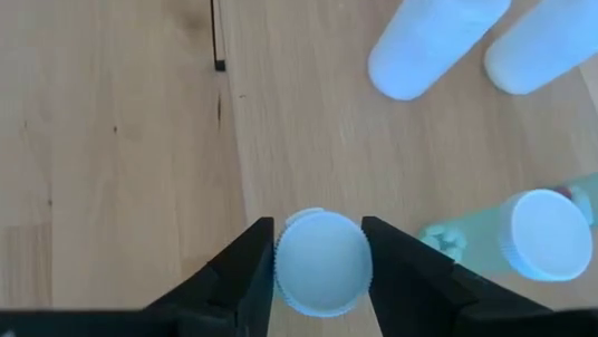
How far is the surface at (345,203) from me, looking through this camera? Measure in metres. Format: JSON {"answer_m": 0.162}
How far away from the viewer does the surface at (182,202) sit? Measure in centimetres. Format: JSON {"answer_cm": 29.1}
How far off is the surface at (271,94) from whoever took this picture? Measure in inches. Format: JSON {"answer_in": 6.8}
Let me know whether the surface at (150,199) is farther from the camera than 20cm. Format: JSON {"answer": true}
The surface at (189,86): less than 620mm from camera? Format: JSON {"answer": true}
